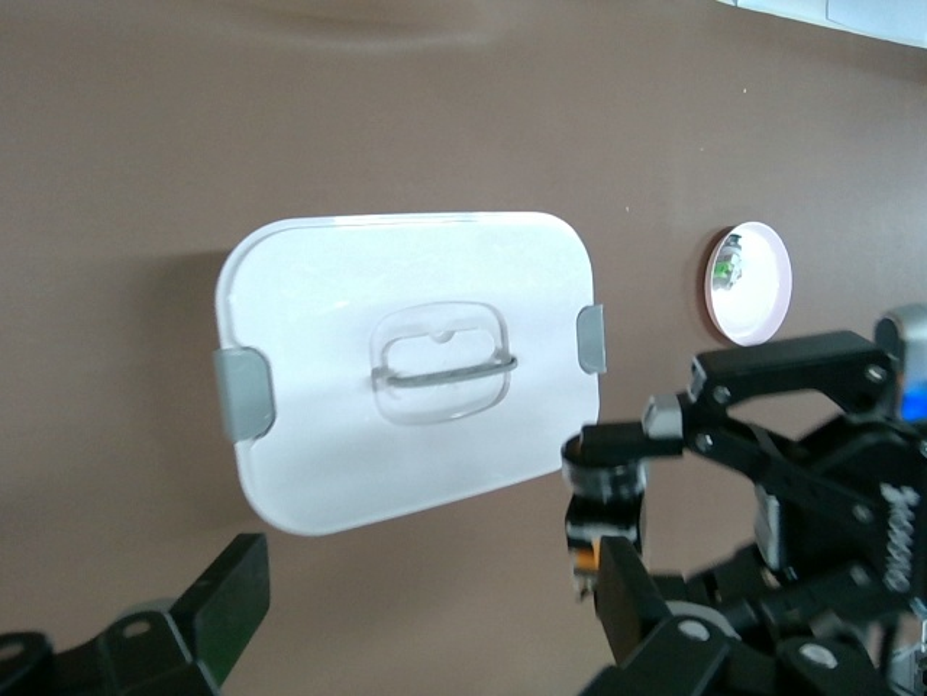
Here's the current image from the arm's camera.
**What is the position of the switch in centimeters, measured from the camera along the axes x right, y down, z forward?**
5.1, 6.1, 21.9

